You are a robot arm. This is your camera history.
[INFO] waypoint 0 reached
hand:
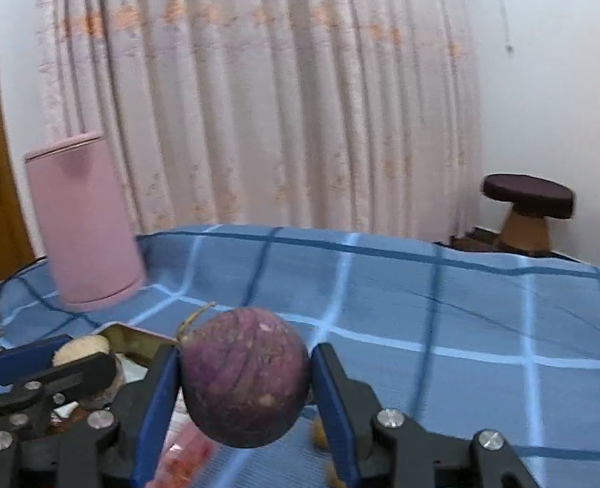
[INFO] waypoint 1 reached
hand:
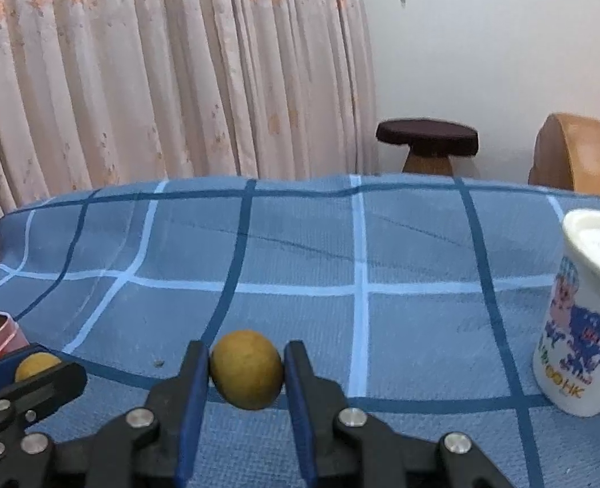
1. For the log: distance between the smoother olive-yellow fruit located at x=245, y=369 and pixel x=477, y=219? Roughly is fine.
25 centimetres.
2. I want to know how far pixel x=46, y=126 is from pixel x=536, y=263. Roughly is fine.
122 centimetres.
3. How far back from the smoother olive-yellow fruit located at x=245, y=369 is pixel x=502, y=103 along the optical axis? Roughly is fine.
179 centimetres.
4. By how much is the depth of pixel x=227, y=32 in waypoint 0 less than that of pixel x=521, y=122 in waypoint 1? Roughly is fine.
78 centimetres.
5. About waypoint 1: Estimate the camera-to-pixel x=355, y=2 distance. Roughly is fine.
192 centimetres.
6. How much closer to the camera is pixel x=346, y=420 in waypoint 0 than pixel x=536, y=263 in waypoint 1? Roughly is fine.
17 centimetres.
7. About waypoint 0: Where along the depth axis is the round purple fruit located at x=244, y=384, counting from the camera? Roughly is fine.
9 centimetres.
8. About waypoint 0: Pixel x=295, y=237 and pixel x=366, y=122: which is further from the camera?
Pixel x=366, y=122.
